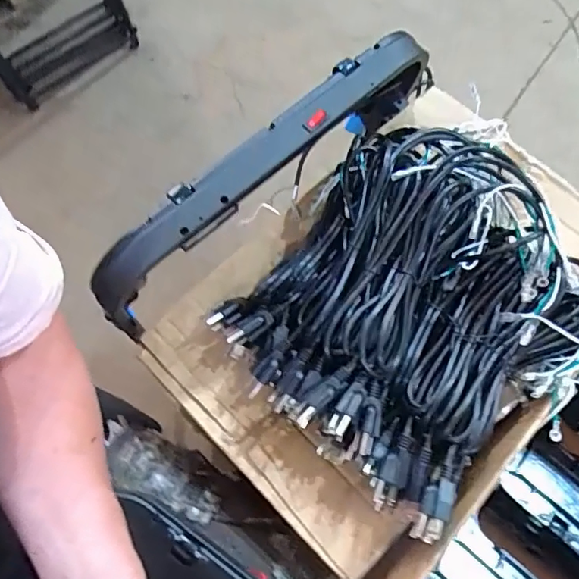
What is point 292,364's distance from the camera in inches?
20.70

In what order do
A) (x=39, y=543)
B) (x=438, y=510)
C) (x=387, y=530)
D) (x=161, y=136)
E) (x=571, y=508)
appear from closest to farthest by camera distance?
(x=39, y=543), (x=438, y=510), (x=387, y=530), (x=571, y=508), (x=161, y=136)

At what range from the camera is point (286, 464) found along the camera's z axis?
54.8 centimetres

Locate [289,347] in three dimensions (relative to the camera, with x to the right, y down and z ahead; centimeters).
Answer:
(0.0, 6.3, 54.6)

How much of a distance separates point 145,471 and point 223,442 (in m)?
0.113

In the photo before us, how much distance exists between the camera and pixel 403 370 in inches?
21.20

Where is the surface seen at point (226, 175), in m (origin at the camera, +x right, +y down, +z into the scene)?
(-0.064, -0.116, 0.510)

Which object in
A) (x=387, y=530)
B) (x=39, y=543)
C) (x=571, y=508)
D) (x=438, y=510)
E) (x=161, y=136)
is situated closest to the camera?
(x=39, y=543)

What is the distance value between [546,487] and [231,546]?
0.435m

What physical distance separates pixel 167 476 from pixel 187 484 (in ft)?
0.084

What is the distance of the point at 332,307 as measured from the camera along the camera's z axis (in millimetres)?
538

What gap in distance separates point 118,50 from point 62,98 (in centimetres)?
31.3

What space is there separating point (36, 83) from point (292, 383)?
73.77 inches

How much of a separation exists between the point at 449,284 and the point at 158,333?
342mm

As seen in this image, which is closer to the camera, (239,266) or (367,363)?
(367,363)

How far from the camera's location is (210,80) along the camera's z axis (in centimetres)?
189.7

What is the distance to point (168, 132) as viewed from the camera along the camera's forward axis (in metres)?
1.939

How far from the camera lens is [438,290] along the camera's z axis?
0.564 meters

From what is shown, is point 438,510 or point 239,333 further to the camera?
point 239,333

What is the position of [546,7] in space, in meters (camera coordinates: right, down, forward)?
(1.050, -1.152, 2.051)

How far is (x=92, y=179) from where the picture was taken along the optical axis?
76.59 inches

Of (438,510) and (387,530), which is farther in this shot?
(387,530)

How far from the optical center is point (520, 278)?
1.790ft
